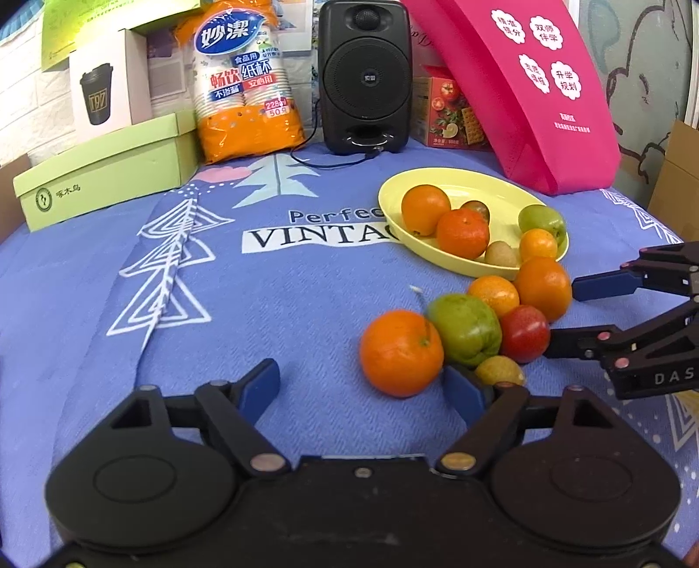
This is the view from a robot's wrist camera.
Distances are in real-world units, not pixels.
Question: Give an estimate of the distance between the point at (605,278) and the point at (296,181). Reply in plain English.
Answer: 31.3 centimetres

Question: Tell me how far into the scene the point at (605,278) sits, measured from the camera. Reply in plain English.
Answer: Roughly 18.0 centimetres from the viewpoint.

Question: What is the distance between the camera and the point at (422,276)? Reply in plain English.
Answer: The camera is 22.6 centimetres from the point at (422,276).

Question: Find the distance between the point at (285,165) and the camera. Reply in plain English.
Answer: Approximately 38.4 centimetres.

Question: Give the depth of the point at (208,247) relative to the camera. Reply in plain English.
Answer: I'd say 24.1 centimetres.

